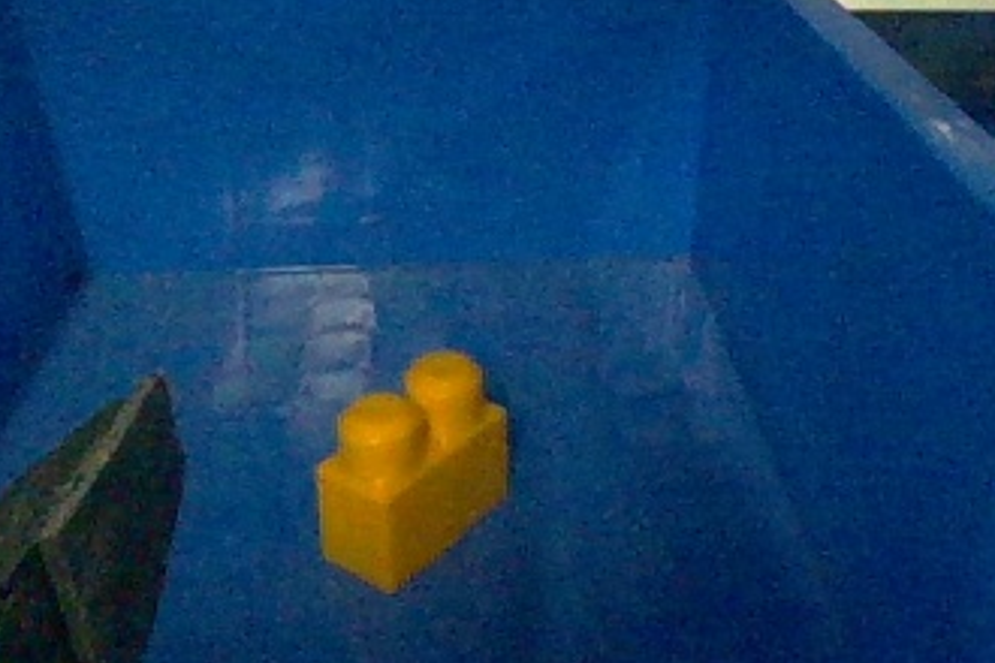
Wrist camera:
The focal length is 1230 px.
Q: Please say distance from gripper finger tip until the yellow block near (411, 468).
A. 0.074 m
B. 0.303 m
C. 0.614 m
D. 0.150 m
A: B. 0.303 m
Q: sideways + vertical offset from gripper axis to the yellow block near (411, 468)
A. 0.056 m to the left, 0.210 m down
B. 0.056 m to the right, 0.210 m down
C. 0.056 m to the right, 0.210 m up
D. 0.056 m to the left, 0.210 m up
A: A. 0.056 m to the left, 0.210 m down
